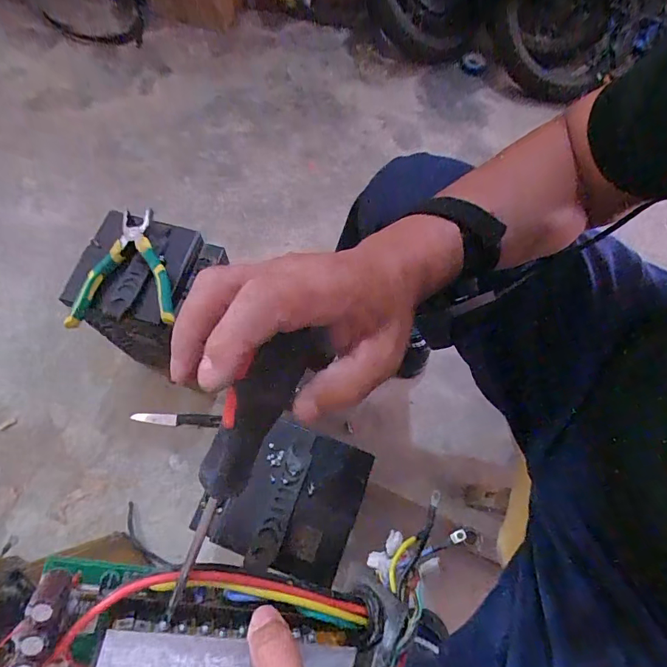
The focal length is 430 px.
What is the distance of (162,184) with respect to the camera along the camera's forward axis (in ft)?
3.18

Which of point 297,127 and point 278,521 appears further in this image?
point 297,127

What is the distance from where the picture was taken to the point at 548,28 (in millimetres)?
1129

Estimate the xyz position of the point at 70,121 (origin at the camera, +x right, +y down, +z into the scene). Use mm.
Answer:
(-607, -491, 977)

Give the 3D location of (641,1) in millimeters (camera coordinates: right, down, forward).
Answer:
(720, -776, 1018)

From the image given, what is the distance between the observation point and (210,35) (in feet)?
3.64

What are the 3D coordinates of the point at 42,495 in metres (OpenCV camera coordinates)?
(-0.486, 0.271, 0.700)

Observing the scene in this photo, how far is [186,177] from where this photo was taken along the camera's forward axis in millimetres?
1002

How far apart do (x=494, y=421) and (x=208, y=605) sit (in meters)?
0.62

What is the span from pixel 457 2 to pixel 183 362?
1.25 meters

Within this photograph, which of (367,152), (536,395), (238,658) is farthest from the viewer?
(367,152)

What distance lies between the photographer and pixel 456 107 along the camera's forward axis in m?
1.09

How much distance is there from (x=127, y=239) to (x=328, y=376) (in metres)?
0.49

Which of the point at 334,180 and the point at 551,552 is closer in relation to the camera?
the point at 551,552

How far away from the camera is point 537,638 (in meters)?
0.33

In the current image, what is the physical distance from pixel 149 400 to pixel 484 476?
0.62m

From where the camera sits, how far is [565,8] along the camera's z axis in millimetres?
1119

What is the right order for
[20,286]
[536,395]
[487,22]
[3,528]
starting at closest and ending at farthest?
[536,395]
[3,528]
[20,286]
[487,22]

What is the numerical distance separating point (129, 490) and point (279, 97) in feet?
3.09

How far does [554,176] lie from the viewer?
0.33 m

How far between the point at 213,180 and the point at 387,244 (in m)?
0.85

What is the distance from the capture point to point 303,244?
0.92 m

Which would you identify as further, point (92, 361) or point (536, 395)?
point (92, 361)
